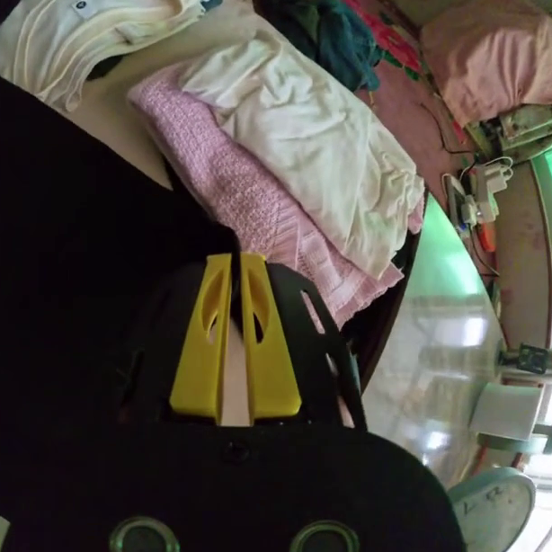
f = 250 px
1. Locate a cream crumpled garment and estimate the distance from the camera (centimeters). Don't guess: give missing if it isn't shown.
(312,135), 23.8 cm
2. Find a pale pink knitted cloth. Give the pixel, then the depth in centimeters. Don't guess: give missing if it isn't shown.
(249,198), 22.4 cm
